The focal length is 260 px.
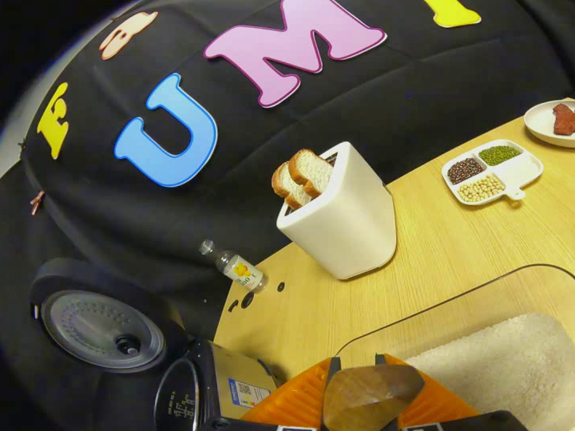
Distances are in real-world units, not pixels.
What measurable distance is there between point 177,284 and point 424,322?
96.3 cm

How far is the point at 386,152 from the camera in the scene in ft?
1.92

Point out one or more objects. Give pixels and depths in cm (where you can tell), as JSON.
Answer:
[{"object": "cooker", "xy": [194, 393]}, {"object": "small bottle", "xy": [235, 266], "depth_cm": 60.0}, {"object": "spoon handle", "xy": [366, 401]}, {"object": "white toaster", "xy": [342, 218], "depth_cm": 33.1}]

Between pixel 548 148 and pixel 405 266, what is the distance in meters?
0.37

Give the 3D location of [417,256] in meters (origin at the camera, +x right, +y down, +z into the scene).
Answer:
(0.190, 0.067, 0.336)

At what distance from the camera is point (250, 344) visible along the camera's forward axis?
50.2 centimetres

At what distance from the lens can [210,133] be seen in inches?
23.92

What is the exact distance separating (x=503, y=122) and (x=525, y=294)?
613 mm

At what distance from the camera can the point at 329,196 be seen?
323 millimetres

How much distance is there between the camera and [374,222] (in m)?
0.35

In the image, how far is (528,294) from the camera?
163 millimetres

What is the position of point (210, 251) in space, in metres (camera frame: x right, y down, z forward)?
(-0.199, 0.097, 0.623)

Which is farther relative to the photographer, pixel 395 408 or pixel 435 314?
pixel 435 314

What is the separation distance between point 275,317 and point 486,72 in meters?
0.88

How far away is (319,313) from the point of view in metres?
0.41

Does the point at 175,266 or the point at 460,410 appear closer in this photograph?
the point at 460,410

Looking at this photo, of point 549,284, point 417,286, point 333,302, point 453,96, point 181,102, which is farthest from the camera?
point 181,102

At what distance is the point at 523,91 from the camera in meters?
0.41
